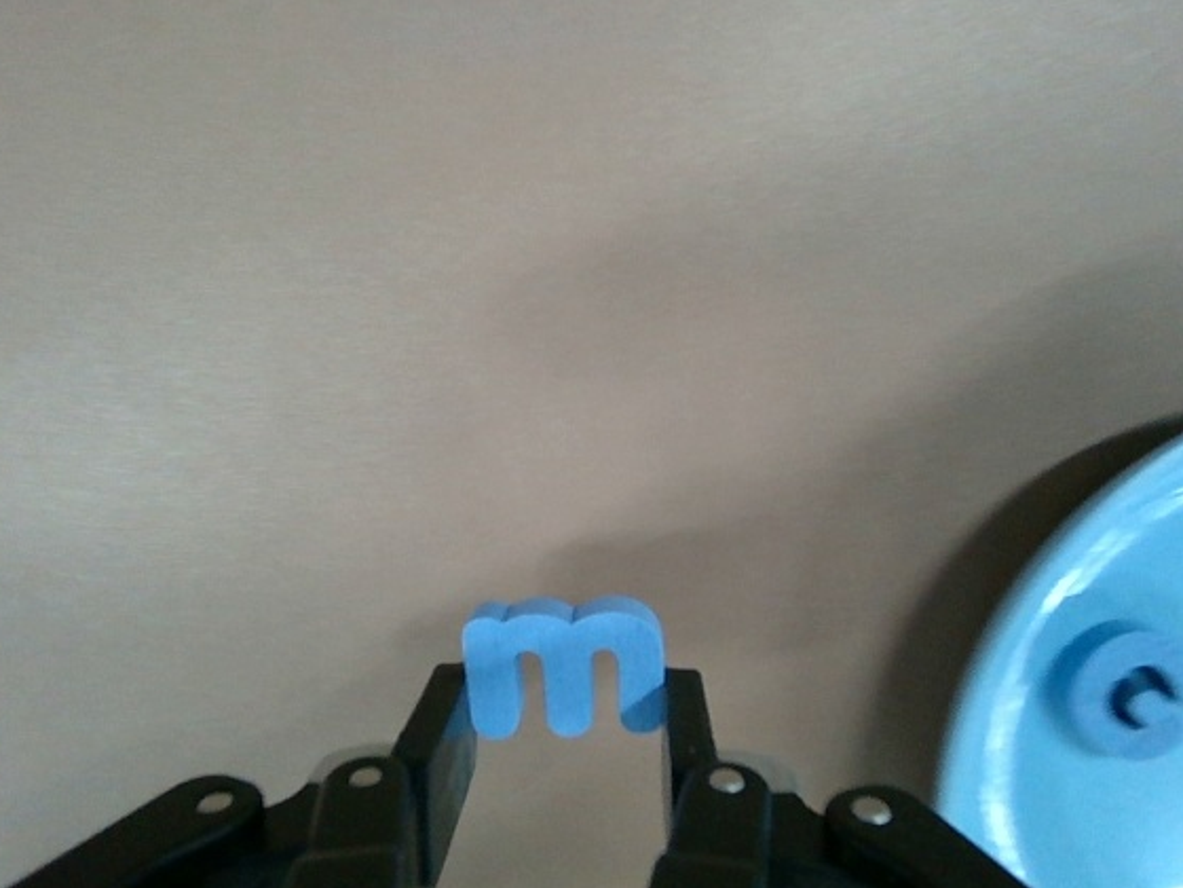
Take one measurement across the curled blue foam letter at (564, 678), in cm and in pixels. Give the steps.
Physical size ≈ 2.4 cm
Edge pixels: (562, 602), (566, 733)
Size in pixels = √((566 − 562)² + (733 − 602)²) = 131 px
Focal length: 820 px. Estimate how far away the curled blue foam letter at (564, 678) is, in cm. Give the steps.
Depth = focal length × physical size / size in pixels = 820 × 2.4 / 131 = 15.0 cm
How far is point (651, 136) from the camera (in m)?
0.182
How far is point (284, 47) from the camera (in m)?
0.175
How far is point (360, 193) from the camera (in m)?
0.180
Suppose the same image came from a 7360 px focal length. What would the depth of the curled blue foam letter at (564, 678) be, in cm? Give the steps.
Depth = focal length × physical size / size in pixels = 7360 × 2.4 / 131 = 134.8 cm
